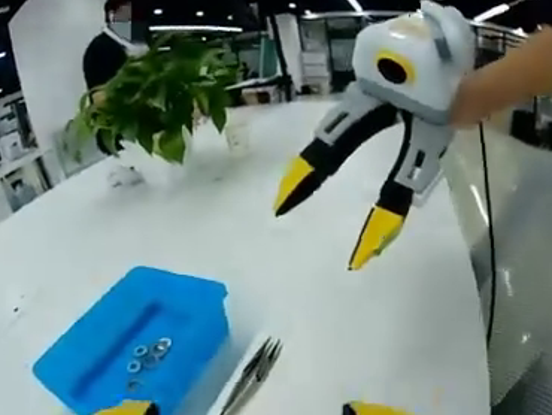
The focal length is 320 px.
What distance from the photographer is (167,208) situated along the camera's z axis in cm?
58.3

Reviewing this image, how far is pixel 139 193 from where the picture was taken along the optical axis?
0.686 m

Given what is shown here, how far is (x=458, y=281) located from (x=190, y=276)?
0.995ft

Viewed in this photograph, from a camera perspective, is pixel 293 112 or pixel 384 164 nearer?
pixel 384 164

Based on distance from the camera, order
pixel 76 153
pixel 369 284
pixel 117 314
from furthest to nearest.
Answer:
pixel 76 153
pixel 369 284
pixel 117 314

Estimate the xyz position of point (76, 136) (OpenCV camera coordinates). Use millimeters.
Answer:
(-407, -167, 553)

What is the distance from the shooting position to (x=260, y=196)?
22.75 inches

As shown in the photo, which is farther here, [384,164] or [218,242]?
[384,164]

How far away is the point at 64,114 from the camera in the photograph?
9.304 feet

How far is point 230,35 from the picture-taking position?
5.378m

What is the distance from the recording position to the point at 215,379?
9.34 inches

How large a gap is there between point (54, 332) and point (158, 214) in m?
0.305

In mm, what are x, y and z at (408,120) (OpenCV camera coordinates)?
(104, -72, 227)

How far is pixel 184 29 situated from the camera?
5.090m

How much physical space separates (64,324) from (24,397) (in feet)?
0.378

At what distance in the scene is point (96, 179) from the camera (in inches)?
34.47

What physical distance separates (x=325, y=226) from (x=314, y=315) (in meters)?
0.182

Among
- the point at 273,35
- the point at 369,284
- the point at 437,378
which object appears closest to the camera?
the point at 437,378

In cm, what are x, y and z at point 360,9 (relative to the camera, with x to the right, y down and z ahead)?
(174.0, -403.3, 525.4)

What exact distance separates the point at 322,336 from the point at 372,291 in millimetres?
84

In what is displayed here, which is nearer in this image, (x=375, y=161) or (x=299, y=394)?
(x=299, y=394)

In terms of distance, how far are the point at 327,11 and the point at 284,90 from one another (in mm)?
4910

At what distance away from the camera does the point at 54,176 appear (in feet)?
7.412
